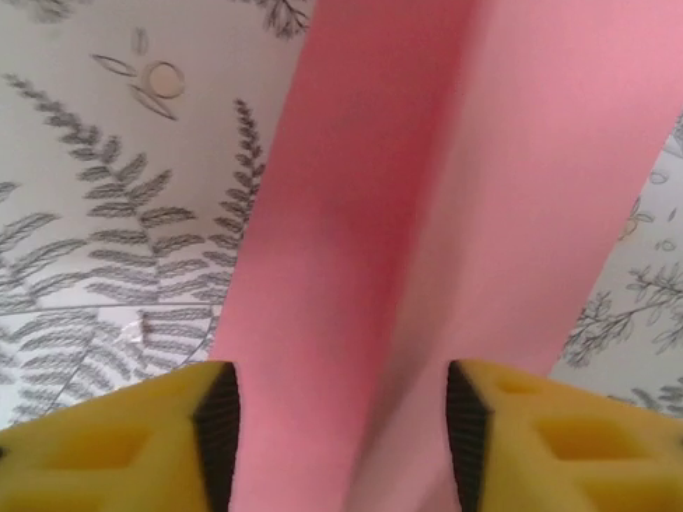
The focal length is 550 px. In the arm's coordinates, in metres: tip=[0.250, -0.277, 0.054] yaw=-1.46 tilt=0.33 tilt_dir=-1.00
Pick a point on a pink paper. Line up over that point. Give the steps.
Pink paper: at (317, 287)
Going straight down, the gripper lands at: (293, 283)
Offset right in the picture ≈ 0.005 m
Offset up in the picture ≈ -0.002 m
Picture right, in the arm's axes = (cos(yaw), sin(yaw)) = (cos(-1.46), sin(-1.46)) = (0.111, -0.994)
Picture up, in the arm's axes = (-sin(yaw), cos(yaw)) = (0.994, 0.111)
Move = offset right × picture right + offset up × picture up = 0.005 × (0.111, -0.994) + (-0.002) × (0.994, 0.111) = (-0.001, -0.005) m
Goal = tip + move = (0.250, -0.277) + (-0.001, -0.005) = (0.249, -0.282) m
Distance to move = √((-0.001)² + (-0.005)²) = 0.005 m
Lined up before the move (within 0.02 m)? 0.005 < 0.02, so yes
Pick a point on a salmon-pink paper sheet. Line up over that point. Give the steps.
Salmon-pink paper sheet: at (469, 183)
Going straight down, the gripper lands at: (293, 283)
Offset right in the picture ≈ 0.042 m
Offset up in the picture ≈ 0.022 m
Picture right, in the arm's axes = (cos(yaw), sin(yaw)) = (cos(-1.46), sin(-1.46)) = (0.111, -0.994)
Picture up, in the arm's axes = (-sin(yaw), cos(yaw)) = (0.994, 0.111)
Move = offset right × picture right + offset up × picture up = 0.042 × (0.111, -0.994) + 0.022 × (0.994, 0.111) = (0.027, -0.039) m
Goal = tip + move = (0.250, -0.277) + (0.027, -0.039) = (0.277, -0.316) m
Distance to move = √(0.027² + (-0.039)²) = 0.047 m
Lined up before the move (within 0.02 m)? 0.047 ≥ 0.02, so no
